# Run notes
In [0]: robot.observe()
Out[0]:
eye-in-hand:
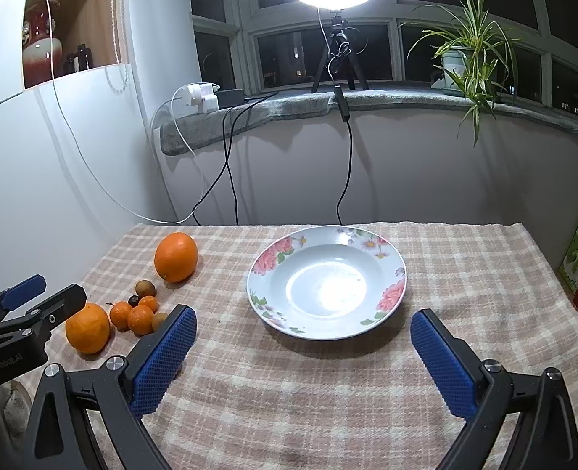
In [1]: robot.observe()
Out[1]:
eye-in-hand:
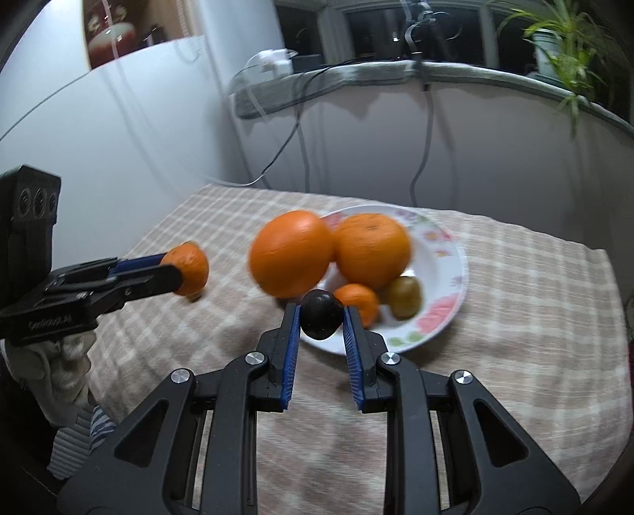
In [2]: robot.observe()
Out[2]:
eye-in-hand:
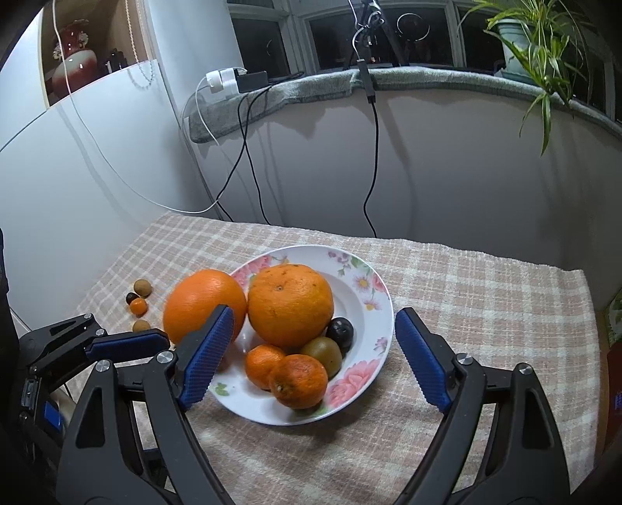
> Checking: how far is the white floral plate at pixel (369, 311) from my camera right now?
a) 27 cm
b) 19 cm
b
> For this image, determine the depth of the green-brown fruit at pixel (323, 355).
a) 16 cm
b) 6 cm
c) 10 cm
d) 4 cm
a
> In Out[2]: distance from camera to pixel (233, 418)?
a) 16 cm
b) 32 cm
a
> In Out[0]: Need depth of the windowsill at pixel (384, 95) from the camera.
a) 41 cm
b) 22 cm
a
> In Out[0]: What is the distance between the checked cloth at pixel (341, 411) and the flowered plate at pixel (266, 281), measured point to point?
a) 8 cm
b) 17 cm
b
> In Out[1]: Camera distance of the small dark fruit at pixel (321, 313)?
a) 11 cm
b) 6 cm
a
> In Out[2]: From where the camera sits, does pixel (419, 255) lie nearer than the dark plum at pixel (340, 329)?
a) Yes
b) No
b
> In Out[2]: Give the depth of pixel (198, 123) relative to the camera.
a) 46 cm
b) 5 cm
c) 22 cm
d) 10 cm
a
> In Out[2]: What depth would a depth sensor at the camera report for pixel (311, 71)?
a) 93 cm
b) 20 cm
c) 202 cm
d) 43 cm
a
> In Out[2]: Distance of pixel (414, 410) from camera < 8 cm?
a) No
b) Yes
a
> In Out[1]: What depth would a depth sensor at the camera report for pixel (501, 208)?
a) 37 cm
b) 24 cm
a
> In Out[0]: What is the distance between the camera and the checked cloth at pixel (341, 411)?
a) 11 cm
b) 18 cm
b
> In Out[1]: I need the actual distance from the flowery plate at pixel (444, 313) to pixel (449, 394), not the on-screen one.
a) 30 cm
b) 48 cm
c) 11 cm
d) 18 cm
c
